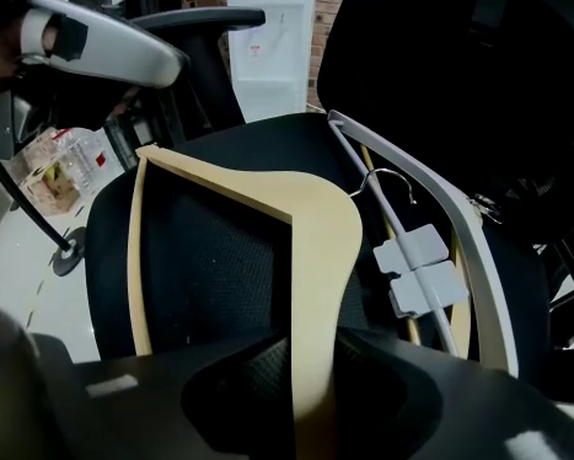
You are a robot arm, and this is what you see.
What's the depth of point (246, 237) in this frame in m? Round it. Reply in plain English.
The camera is 0.14 m from point (246, 237).

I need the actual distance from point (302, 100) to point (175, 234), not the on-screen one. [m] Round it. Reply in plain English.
My estimate is 0.73 m.

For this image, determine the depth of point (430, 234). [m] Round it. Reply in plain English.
About 0.10 m.

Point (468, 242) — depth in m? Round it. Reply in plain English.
I'd say 0.11 m.

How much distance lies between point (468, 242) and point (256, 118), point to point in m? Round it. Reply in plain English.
Looks like 0.82 m.

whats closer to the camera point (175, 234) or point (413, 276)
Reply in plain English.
Going with point (413, 276).

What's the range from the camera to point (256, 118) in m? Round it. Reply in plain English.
That's 0.72 m.

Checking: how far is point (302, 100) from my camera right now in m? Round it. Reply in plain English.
About 0.65 m.

